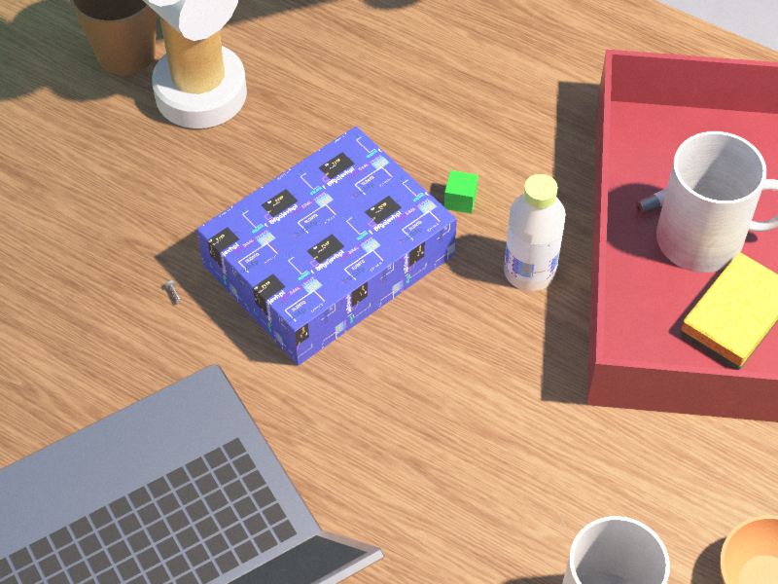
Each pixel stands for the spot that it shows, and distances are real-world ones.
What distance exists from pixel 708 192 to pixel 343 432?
1.465ft

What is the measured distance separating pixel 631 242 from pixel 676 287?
0.067 metres

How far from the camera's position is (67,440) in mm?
1363

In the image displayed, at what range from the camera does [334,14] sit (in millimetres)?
1675

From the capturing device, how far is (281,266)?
55.47 inches

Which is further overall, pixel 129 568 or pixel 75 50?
pixel 75 50

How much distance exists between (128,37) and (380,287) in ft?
1.305

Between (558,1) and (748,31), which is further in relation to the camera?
(748,31)

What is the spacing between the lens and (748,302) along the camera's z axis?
142.7 centimetres

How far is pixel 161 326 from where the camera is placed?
56.91 inches

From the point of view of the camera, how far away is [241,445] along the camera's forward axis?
53.51 inches

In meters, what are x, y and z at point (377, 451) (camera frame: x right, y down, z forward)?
(-0.010, 0.146, 1.370)

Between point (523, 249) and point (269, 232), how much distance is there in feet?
0.796

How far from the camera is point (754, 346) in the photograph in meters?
1.405

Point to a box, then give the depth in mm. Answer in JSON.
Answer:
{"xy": [327, 243], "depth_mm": 1423}

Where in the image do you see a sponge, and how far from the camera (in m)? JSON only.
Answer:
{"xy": [735, 311], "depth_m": 1.421}

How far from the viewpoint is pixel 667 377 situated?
134.0 cm

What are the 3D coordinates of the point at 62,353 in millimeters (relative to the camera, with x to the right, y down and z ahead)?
(-312, 59, 1429)

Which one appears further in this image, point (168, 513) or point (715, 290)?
point (715, 290)
